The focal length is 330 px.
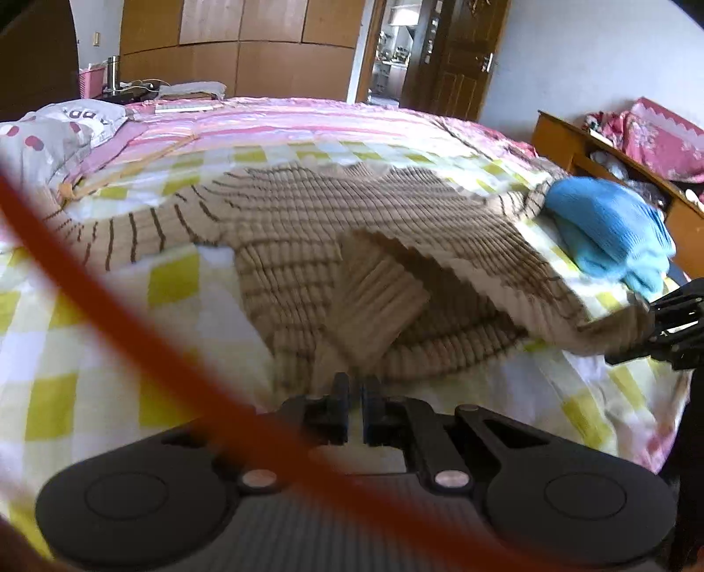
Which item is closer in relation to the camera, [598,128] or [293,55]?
[598,128]

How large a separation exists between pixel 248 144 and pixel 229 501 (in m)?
0.674

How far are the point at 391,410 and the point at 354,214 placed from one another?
30.9 cm

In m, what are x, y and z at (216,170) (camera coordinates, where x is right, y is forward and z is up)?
(-0.209, 0.439, 0.206)

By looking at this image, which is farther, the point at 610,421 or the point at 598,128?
the point at 598,128

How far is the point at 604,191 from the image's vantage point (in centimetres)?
42.7

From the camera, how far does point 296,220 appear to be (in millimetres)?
344

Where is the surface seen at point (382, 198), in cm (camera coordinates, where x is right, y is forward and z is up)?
(3.7, 42.4, 14.4)

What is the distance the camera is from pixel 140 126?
63.9 centimetres

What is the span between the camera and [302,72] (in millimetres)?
1853

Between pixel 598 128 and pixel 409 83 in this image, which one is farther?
pixel 409 83

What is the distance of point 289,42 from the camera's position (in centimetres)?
165.4

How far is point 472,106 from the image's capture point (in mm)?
2293

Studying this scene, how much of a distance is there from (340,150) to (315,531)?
64.2 cm

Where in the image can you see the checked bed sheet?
[57,356]

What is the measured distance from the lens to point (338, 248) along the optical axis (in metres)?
0.320

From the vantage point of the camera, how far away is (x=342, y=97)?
2.095 m

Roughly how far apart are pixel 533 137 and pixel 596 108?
61.7 cm
